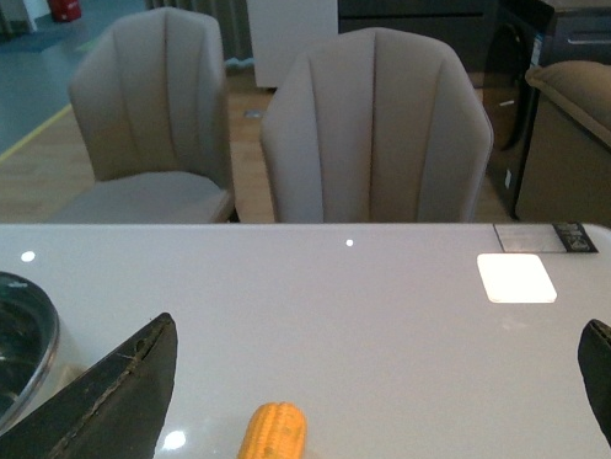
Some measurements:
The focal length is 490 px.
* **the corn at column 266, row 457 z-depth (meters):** 0.384
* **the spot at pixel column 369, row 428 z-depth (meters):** 0.471
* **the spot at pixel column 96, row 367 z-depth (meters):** 0.083
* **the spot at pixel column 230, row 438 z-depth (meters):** 0.465
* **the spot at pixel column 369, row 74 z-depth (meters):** 0.991
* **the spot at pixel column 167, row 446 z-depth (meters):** 0.462
